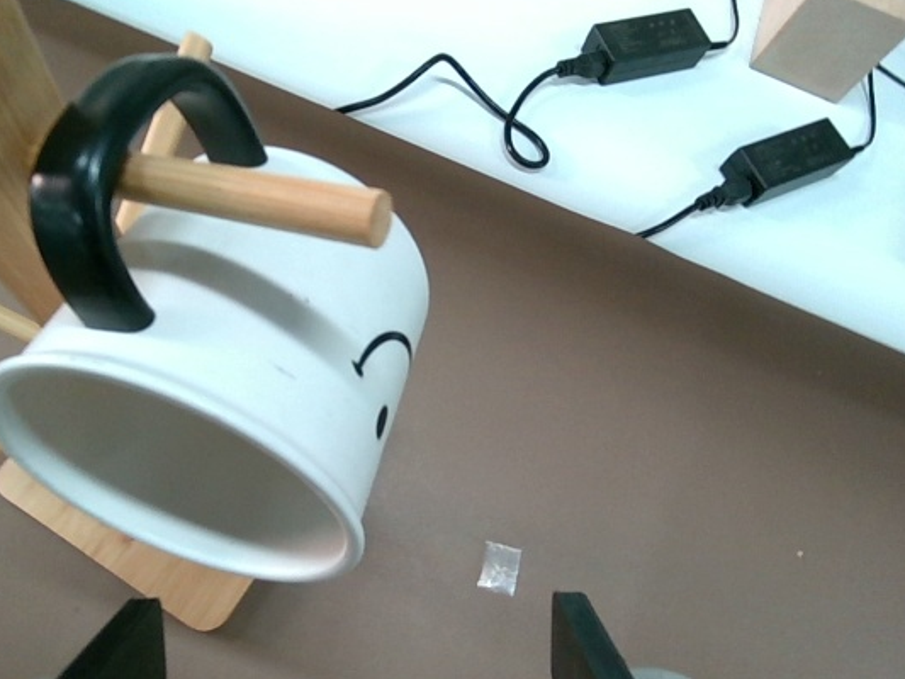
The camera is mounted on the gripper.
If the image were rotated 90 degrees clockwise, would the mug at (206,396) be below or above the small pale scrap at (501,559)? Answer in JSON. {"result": "above"}
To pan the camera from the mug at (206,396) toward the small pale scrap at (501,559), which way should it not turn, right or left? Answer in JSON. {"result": "left"}
